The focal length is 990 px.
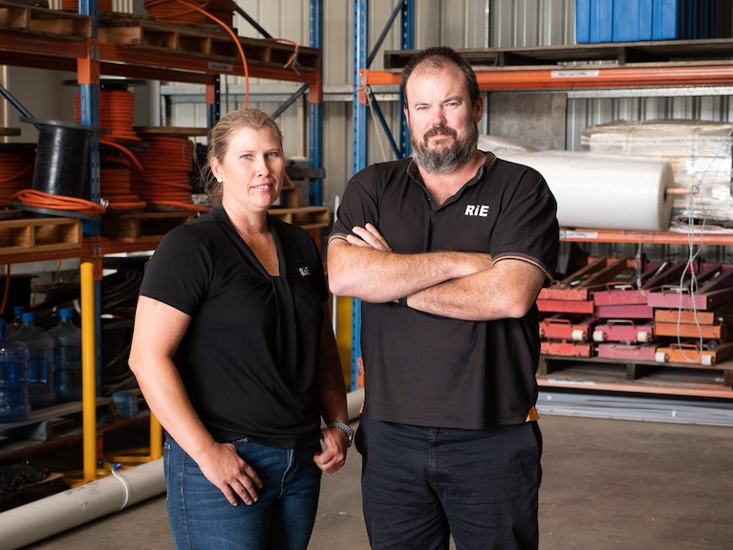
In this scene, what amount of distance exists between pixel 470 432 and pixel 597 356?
5966 mm

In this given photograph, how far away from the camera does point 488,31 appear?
11225 mm

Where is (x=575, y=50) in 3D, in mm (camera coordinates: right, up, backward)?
(1780, 1911, -8479)

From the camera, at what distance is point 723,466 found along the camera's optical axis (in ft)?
24.0

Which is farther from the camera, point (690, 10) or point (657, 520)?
point (690, 10)

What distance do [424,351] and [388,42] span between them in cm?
912

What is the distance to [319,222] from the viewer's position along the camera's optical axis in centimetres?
891

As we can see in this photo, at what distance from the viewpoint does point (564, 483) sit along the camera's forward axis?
6.90 metres

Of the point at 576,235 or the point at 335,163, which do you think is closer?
the point at 576,235

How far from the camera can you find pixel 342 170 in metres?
12.4

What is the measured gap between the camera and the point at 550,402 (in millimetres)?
9103

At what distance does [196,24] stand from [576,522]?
4.56m

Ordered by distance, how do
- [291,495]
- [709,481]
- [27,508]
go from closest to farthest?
[291,495] → [27,508] → [709,481]

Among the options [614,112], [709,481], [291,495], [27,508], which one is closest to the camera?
[291,495]

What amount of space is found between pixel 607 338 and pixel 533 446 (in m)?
5.77

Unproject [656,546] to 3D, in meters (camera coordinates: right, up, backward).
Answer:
(1.66, -1.56, -5.74)

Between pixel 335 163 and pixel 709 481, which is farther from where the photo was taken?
pixel 335 163

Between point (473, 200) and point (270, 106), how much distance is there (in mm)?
9727

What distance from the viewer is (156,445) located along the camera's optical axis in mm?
7145

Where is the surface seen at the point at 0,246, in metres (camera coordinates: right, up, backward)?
(-2.21, 0.17, -5.97)

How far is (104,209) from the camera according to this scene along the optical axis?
21.5 ft

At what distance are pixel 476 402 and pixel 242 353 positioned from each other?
2.54 feet

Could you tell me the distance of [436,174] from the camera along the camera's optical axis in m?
3.38
